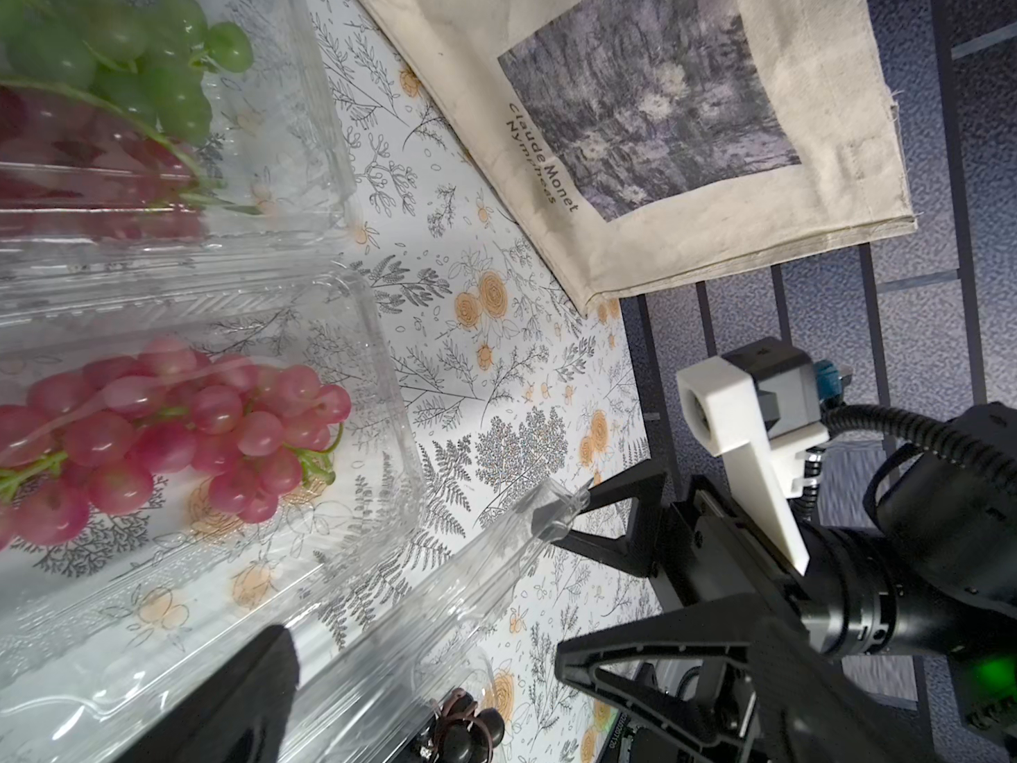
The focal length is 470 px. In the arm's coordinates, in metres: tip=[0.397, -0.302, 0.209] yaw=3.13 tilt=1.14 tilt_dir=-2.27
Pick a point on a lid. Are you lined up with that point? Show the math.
Lid: pixel (457, 585)
Going straight down, the gripper lands at: (165, 589)
Gap right in the picture ≈ 0.175 m
Gap up in the picture ≈ -0.009 m
Picture right, in the arm's axes = (cos(yaw), sin(yaw)) = (cos(3.13), sin(3.13)) = (-1.000, 0.012)
Picture up, in the arm's axes = (-sin(yaw), cos(yaw)) = (-0.012, -1.000)
Move = gap right × picture right + gap up × picture up = 0.175 × (-1.000, 0.012) + (-0.009) × (-0.012, -1.000) = (-0.175, 0.011) m
Goal = tip + move = (0.397, -0.302) + (-0.175, 0.011) = (0.222, -0.291) m
Distance to move = √((-0.175)² + 0.011²) = 0.175 m
Lined up (within 0.02 m)? 0.175 ≥ 0.02, so no
